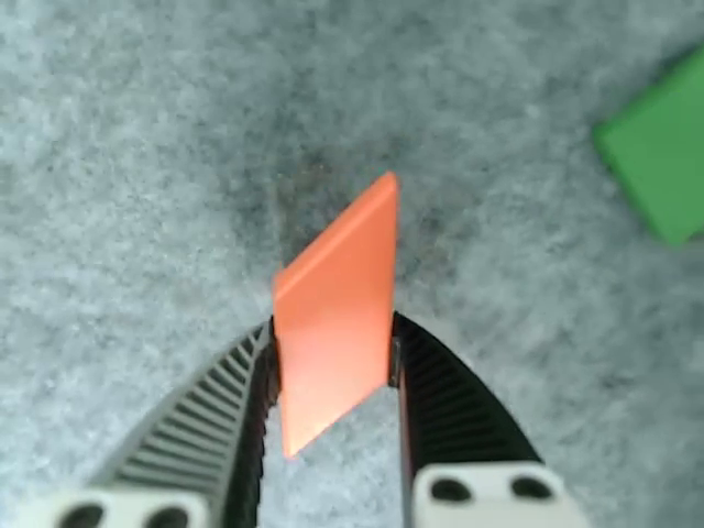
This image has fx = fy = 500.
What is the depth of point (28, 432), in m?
0.15
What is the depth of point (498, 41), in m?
0.11
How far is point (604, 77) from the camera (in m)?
0.12
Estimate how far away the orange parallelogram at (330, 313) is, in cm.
11.3
